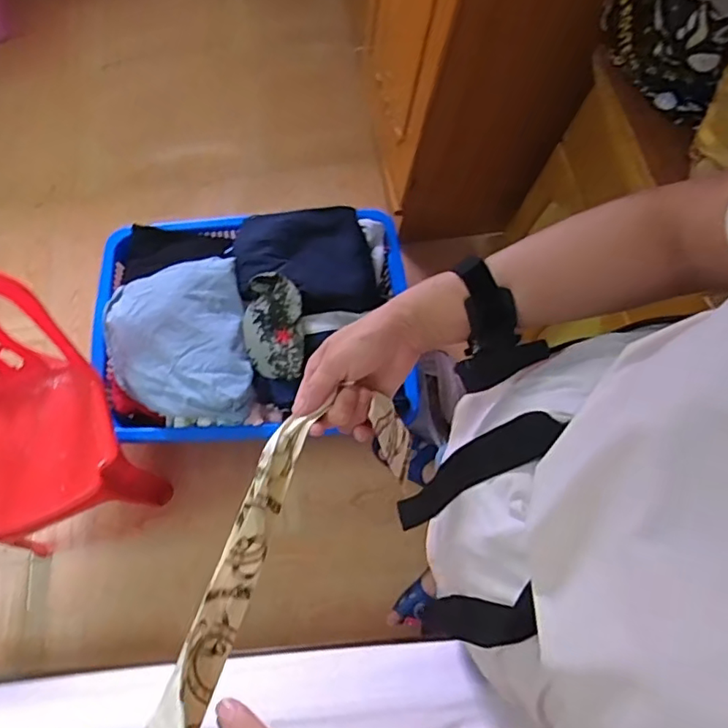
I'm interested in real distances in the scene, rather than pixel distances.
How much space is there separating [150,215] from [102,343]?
1.950 feet

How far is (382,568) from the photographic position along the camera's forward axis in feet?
4.243

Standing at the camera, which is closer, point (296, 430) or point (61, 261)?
point (296, 430)

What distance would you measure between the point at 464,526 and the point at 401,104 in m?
0.969

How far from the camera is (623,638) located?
26.4 cm

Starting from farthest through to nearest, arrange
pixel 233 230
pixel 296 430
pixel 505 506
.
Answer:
pixel 233 230
pixel 296 430
pixel 505 506

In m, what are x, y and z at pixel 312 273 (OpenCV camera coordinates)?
(-0.115, -0.193, 1.131)

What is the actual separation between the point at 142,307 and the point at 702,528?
3.334 feet

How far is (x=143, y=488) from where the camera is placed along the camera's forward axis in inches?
42.48

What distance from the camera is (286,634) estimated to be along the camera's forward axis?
1.227 meters

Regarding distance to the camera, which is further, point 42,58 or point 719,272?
point 42,58

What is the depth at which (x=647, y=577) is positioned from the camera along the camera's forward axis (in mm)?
265

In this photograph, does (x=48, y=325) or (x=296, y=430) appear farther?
(x=48, y=325)

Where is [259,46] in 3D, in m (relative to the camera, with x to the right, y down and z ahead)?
(-0.333, -1.003, 1.626)

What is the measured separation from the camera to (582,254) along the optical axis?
420mm

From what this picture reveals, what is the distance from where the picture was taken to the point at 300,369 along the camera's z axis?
107.9 cm

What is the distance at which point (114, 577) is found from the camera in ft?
4.141

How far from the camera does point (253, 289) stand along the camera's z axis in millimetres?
1094

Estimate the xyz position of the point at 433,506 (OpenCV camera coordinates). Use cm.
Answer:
(6.0, 13.3, 55.5)

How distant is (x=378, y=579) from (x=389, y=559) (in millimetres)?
52

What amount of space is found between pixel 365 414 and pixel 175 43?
173.5 centimetres

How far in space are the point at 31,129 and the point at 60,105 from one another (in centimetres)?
11.7

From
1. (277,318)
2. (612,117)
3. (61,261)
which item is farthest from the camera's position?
(61,261)
